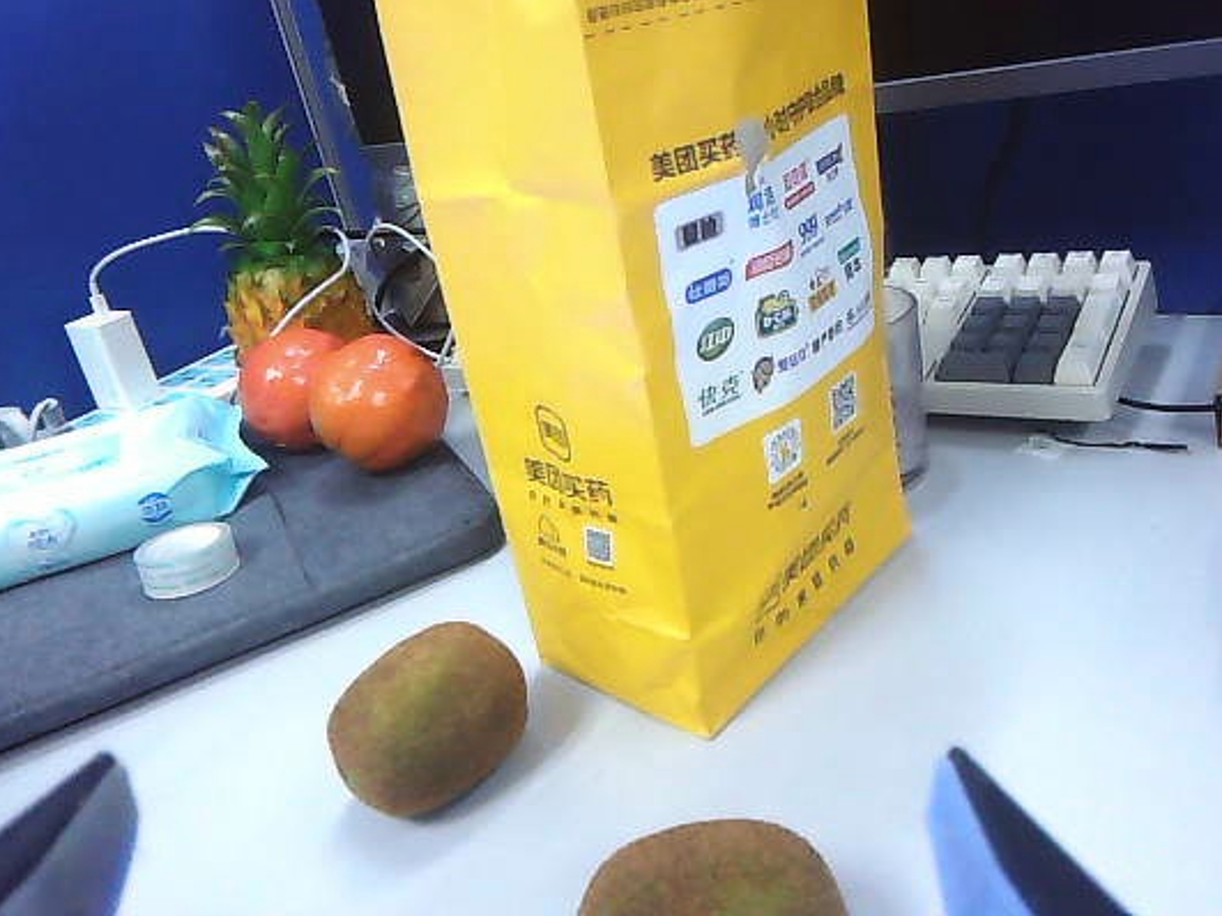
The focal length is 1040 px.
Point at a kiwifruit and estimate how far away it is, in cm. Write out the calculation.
Location: (714, 873)
Edge pixels: (599, 867), (827, 867)
Span in the image = 827 - 599 = 228 px
Real span: about 6.0 cm
Depth = focal length * real span / span in the image = 1040 * 6.0 / 228 = 27.4 cm
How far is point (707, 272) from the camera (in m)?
0.34
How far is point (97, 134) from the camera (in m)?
0.81
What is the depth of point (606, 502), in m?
0.37
